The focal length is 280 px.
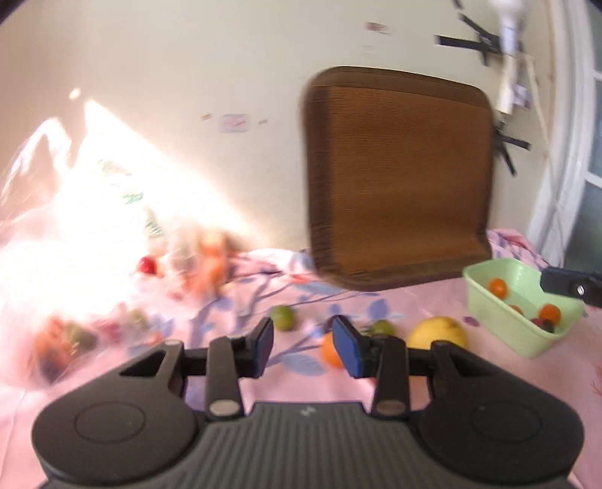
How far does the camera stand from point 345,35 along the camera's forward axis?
32.1 centimetres

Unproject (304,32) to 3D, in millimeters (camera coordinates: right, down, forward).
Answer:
(2, -296, 310)

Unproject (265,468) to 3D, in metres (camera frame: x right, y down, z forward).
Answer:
(-0.007, 0.039, 0.038)

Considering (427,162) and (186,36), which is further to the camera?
(427,162)

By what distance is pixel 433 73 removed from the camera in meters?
0.368

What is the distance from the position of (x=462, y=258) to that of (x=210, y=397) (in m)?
0.517

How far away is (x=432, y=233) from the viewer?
0.474 m

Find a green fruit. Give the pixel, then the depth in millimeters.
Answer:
[283,317], 293 millimeters

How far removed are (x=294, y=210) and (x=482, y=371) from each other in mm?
374

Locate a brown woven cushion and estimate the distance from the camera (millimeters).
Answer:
(399, 176), 420 millimeters

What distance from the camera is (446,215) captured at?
1.531ft

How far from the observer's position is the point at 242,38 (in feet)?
0.975

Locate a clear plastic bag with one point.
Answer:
(67, 233)

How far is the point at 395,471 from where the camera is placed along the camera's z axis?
1.46 inches

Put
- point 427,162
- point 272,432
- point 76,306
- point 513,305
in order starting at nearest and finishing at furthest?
point 272,432 < point 76,306 < point 513,305 < point 427,162

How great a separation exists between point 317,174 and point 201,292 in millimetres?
229

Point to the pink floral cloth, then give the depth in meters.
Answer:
[263,388], 0.221 meters

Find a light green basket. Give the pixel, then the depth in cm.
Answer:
(522, 331), 23.6 cm

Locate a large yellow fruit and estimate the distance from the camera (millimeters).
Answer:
(437, 333), 225 millimeters

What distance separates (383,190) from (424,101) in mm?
163

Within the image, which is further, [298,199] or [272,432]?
[298,199]

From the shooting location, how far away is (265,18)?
290mm

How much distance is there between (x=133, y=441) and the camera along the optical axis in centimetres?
4.1
